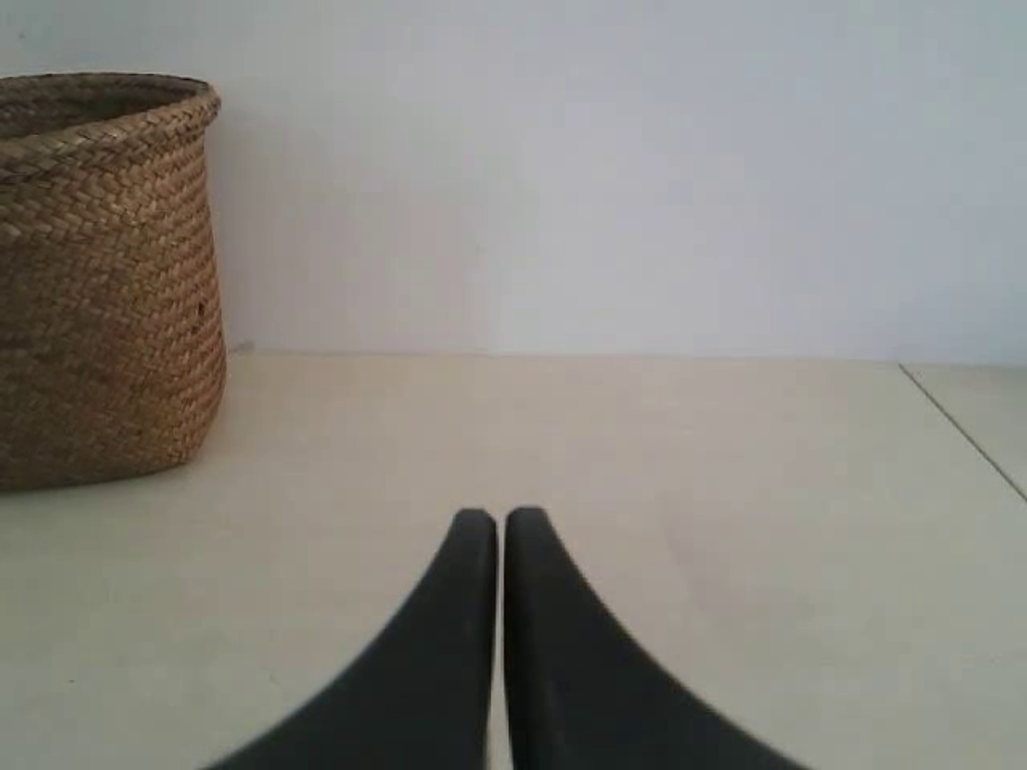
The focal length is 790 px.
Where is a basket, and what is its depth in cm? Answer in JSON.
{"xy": [113, 344], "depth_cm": 48.6}
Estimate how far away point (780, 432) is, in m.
0.605
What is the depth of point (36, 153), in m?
0.404
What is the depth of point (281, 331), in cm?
70.5
